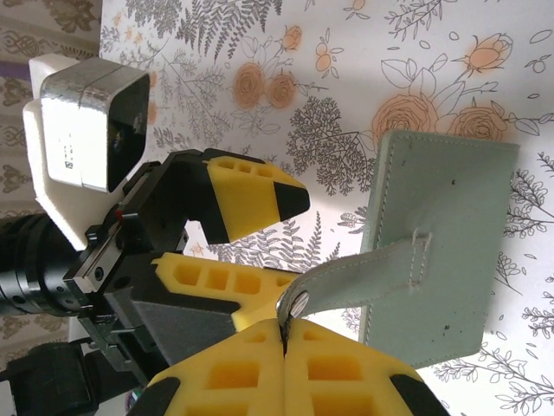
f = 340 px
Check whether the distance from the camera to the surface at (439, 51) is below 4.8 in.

No

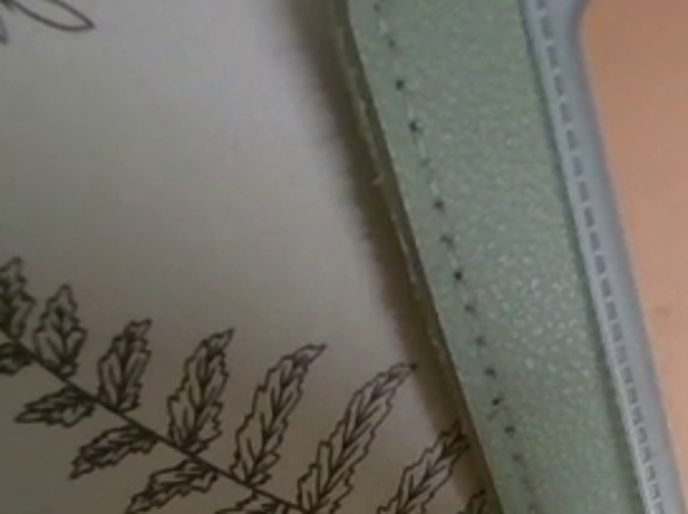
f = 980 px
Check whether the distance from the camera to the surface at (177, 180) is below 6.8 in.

Yes

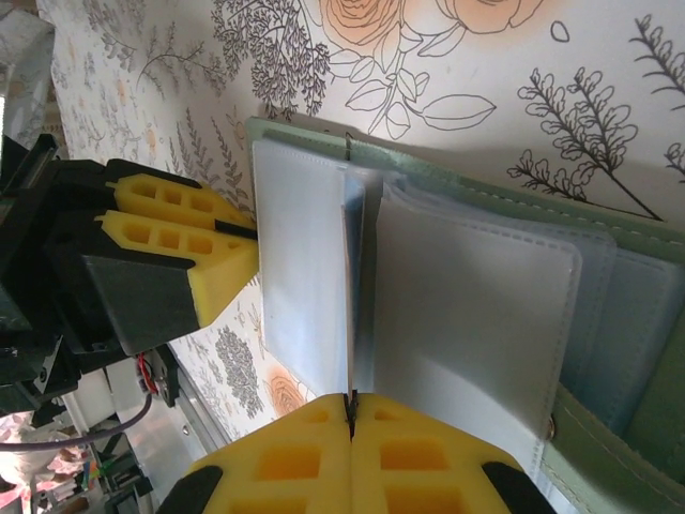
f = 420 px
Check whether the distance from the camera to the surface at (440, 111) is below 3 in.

No

